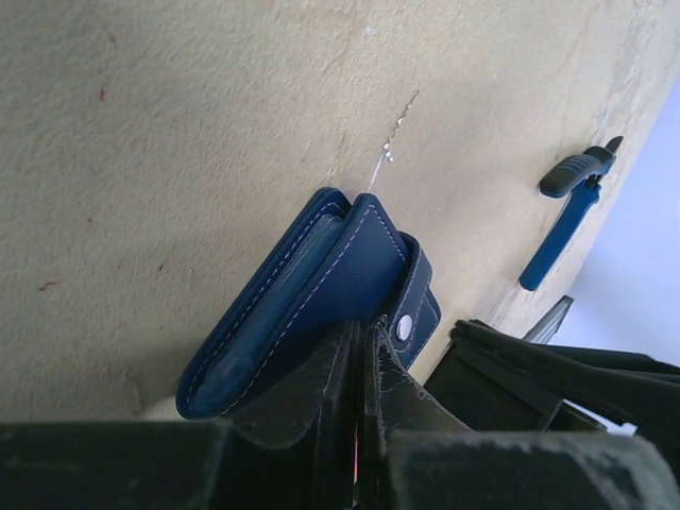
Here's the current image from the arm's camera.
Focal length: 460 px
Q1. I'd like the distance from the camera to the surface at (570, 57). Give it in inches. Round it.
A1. 9

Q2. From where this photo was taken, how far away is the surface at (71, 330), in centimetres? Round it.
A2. 10

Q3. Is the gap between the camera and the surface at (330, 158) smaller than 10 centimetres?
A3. no

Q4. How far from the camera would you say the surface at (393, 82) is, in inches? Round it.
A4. 5

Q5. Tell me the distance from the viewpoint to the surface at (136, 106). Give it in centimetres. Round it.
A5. 8

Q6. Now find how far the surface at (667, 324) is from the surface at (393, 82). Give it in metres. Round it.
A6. 0.74

